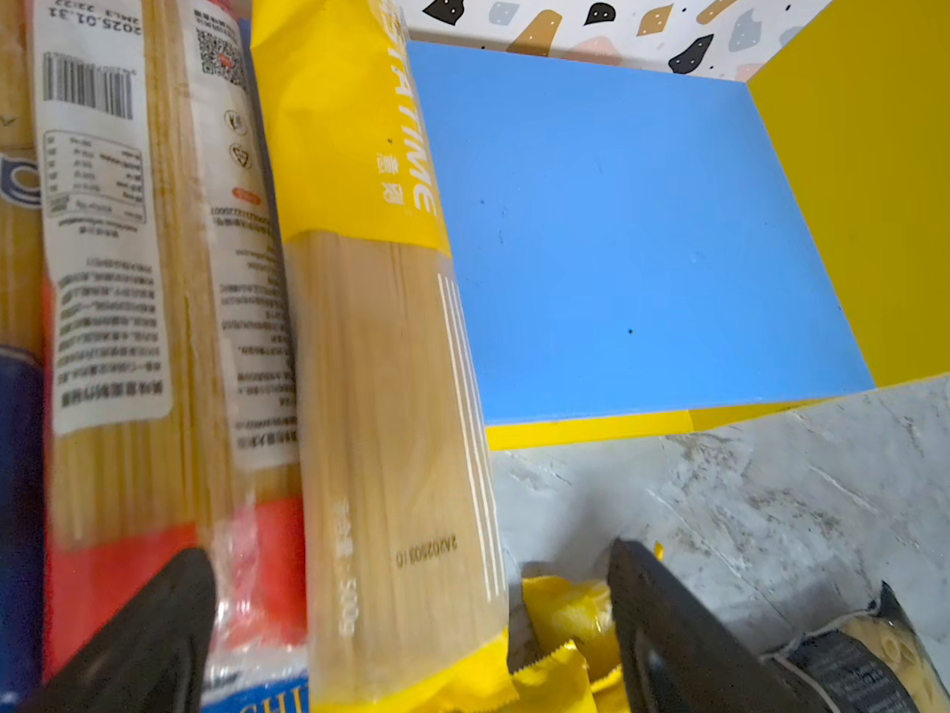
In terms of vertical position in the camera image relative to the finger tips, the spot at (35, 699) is further down.
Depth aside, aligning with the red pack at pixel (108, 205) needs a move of 9.8 centimetres left and 3.7 centimetres up.
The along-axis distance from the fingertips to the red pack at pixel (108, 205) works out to 10.0 centimetres.
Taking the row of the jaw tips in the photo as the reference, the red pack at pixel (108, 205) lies above it.
